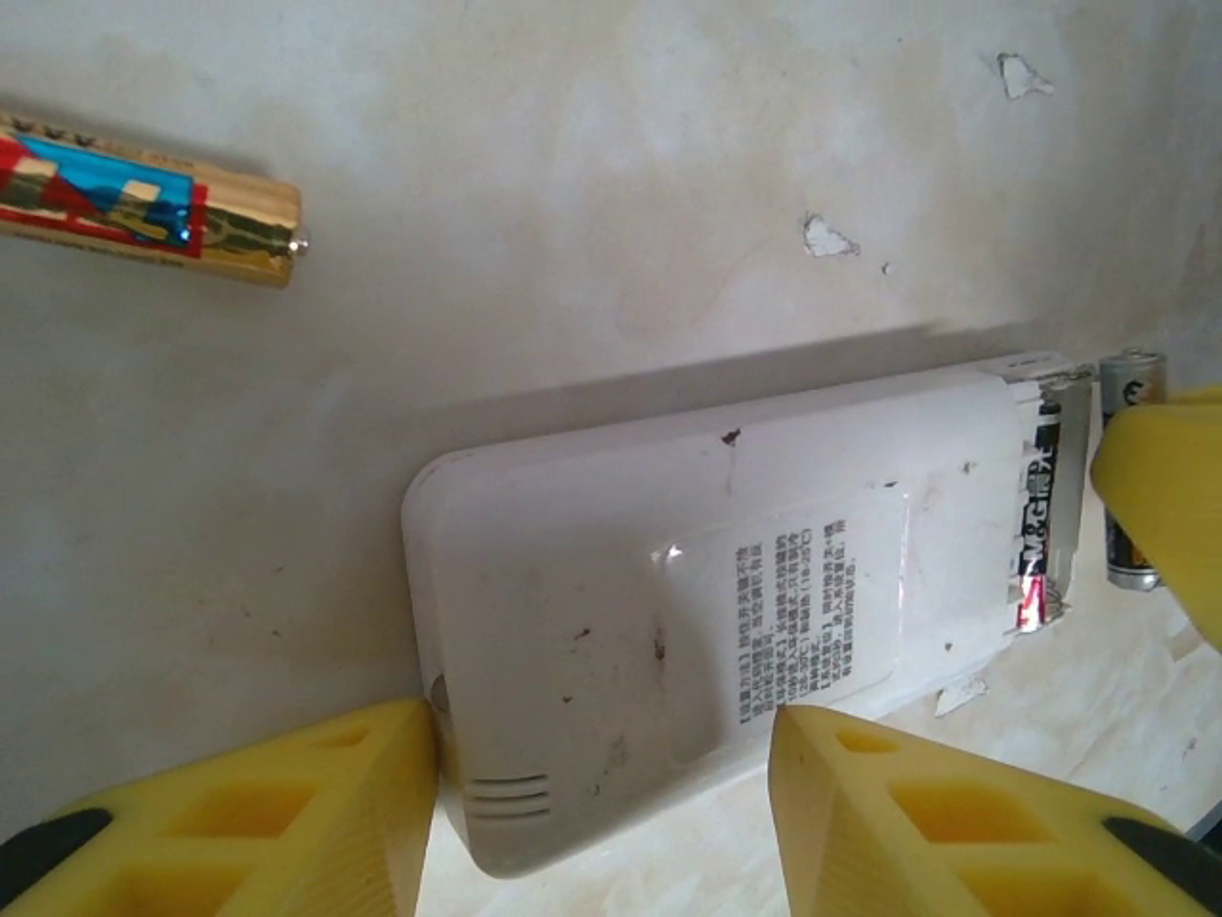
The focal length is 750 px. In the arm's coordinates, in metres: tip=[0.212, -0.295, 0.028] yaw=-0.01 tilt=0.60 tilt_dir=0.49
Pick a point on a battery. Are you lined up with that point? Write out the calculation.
Battery: at (73, 190)
Spot straight below the gripper: (604, 739)
Gap right in the picture ≈ -0.049 m
Gap up in the picture ≈ 0.062 m
Picture right, in the arm's axes = (cos(yaw), sin(yaw)) = (cos(-0.01), sin(-0.01)) = (1.000, -0.010)
Picture up, in the arm's axes = (-sin(yaw), cos(yaw)) = (0.010, 1.000)
Move = gap right × picture right + gap up × picture up = -0.049 × (1.000, -0.010) + 0.062 × (0.010, 1.000) = (-0.048, 0.062) m
Goal = tip + move = (0.212, -0.295) + (-0.048, 0.062) = (0.164, -0.233) m
Length of the move = √((-0.048)² + 0.062²) = 0.078 m
Lined up (within 0.02 m)? 0.078 ≥ 0.02, so no
